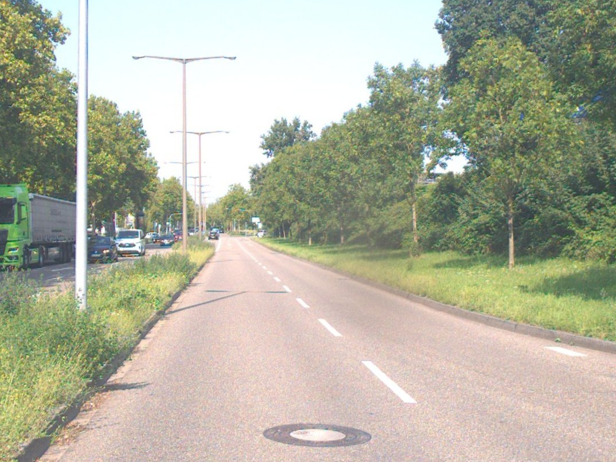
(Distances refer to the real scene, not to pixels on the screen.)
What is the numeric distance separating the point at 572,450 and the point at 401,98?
120ft

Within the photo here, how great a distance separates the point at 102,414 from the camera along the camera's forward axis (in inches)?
323

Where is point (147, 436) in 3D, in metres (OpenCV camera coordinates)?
(-1.29, 1.57, 7.37)

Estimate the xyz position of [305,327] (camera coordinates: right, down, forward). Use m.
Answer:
(-0.06, 1.68, 16.90)

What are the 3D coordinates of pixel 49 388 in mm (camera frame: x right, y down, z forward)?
(-2081, 1210, 7337)

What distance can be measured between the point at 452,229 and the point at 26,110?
23.7 m

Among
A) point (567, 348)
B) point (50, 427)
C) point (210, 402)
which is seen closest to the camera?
point (50, 427)

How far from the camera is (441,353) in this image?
1326 centimetres

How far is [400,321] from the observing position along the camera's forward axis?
18525mm

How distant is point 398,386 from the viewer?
10020 millimetres

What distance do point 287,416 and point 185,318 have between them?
10.2 metres

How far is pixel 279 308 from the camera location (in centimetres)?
2125

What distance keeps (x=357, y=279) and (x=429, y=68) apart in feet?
48.2

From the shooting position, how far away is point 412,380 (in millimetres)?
10513

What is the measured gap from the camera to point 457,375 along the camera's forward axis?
11279mm

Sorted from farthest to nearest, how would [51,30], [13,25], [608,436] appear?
[51,30], [13,25], [608,436]

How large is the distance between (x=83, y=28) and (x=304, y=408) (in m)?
7.34

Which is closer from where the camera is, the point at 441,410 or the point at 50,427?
the point at 50,427

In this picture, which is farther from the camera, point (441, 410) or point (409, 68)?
point (409, 68)

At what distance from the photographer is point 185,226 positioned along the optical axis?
154 ft

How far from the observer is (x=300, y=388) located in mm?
9918

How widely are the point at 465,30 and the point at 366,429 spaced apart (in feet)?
136
